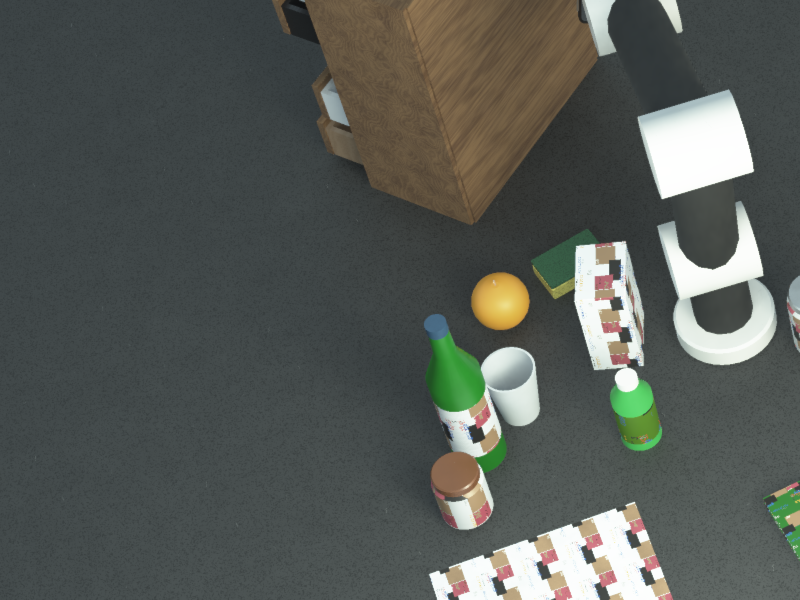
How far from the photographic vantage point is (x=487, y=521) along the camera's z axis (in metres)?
3.92

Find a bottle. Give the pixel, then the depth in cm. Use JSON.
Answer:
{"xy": [462, 398], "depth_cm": 383.4}

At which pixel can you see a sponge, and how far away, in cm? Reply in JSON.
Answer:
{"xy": [561, 264], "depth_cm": 412.7}

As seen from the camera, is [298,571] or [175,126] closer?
[298,571]

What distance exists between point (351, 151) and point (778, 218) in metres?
0.67

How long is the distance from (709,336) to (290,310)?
0.64 meters

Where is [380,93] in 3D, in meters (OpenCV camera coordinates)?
(-0.028, -0.297, 4.101)

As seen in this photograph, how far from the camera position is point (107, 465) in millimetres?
4126

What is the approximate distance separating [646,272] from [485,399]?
15.28 inches

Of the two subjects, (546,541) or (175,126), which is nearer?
(546,541)

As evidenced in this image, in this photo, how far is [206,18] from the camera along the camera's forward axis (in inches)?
182.83

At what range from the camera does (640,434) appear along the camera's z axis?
3904 mm

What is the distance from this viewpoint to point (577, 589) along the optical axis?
3820 millimetres

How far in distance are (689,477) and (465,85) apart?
659mm

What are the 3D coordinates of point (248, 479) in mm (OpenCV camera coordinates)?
(-216, 255, 4054)

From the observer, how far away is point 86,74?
4.63 meters

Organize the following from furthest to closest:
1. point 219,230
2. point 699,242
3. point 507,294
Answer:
point 219,230 → point 507,294 → point 699,242

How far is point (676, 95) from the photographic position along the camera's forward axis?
359.2cm

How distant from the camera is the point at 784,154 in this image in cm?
419.9
